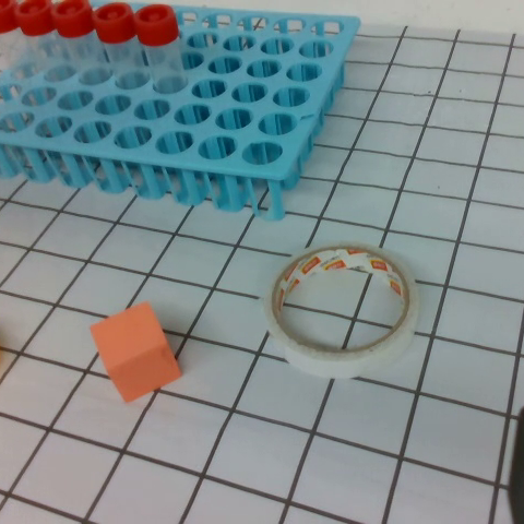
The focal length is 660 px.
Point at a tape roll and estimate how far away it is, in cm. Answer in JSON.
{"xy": [323, 360], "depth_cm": 37.3}
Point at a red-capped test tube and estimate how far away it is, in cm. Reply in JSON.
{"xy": [73, 21], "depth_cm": 49.6}
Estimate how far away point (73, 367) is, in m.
0.406
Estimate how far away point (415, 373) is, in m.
0.382
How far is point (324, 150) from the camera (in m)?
0.521
